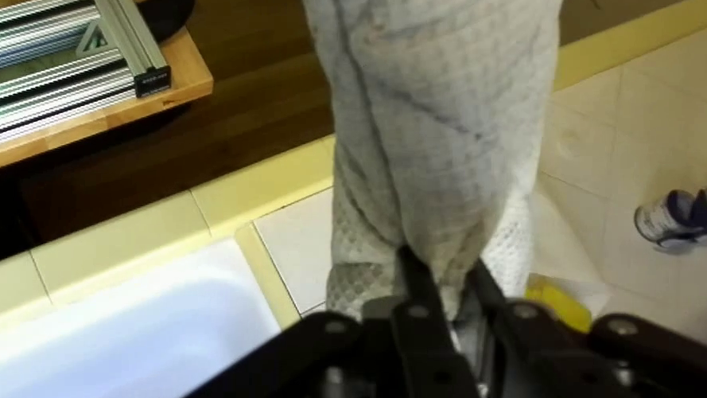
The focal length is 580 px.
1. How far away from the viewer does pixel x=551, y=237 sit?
Its depth is about 62.1 cm.
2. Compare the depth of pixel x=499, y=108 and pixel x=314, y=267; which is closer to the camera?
Pixel x=499, y=108 is closer.
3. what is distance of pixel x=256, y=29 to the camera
161.8 cm or so.
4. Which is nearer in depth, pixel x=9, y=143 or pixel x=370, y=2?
Pixel x=370, y=2 is nearer the lens.
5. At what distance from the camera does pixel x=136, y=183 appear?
It's about 138.6 cm away.
